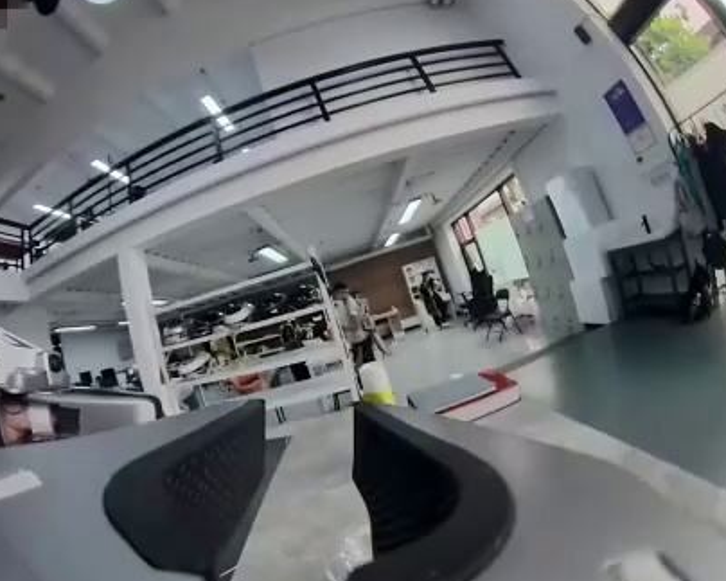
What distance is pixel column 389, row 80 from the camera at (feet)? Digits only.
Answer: 9.2
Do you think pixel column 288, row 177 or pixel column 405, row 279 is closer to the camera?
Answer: pixel column 288, row 177
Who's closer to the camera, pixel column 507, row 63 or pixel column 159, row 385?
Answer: pixel column 159, row 385
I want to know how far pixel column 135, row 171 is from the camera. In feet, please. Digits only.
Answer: 8.6
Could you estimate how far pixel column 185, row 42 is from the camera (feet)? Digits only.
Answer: 8.6
